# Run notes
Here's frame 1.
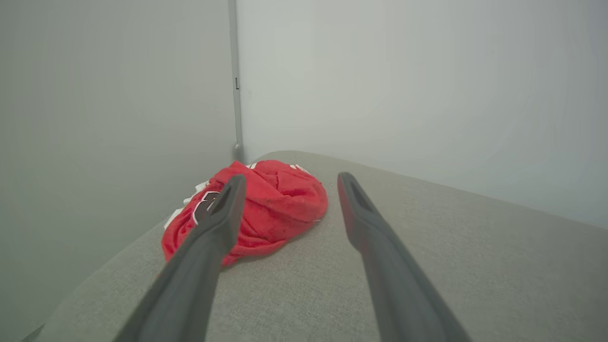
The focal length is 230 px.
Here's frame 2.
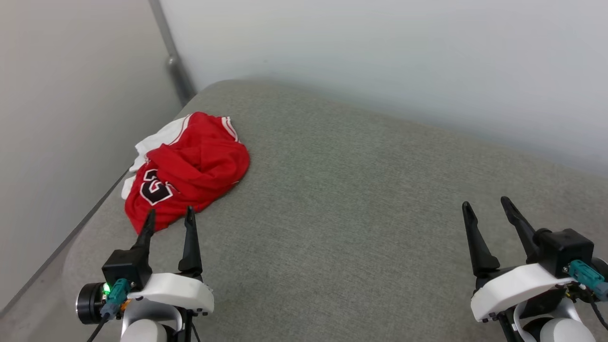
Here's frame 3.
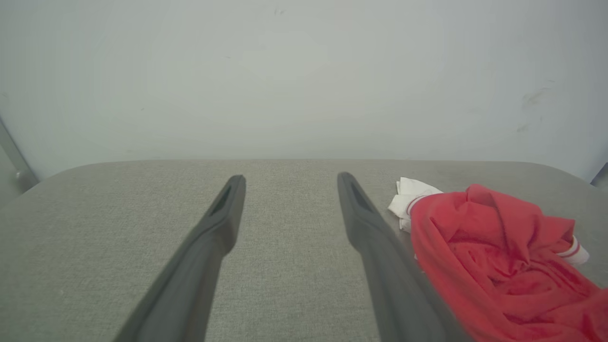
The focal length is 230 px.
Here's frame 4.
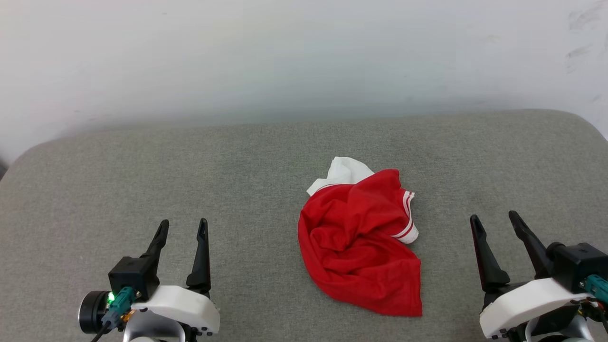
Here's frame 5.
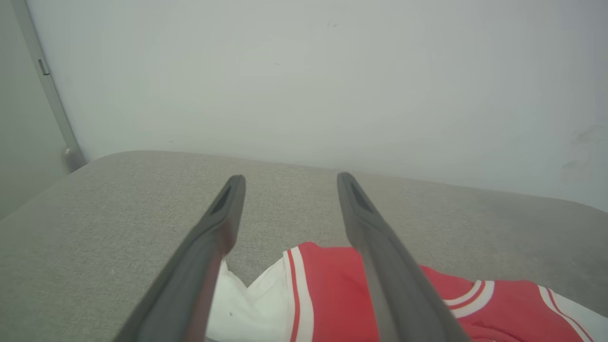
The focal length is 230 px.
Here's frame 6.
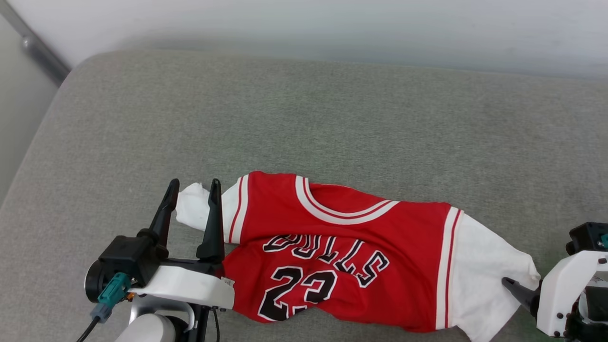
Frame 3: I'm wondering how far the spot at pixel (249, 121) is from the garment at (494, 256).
517 millimetres or so.
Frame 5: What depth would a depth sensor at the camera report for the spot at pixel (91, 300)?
That's 199 millimetres.
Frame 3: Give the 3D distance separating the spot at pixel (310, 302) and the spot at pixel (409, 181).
About 251 millimetres, straight-line.
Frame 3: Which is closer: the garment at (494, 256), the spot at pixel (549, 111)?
That would be the garment at (494, 256).
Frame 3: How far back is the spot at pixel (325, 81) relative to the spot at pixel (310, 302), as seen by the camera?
Close to 335 millimetres.
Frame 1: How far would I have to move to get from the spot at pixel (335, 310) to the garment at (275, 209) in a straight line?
About 115 millimetres.
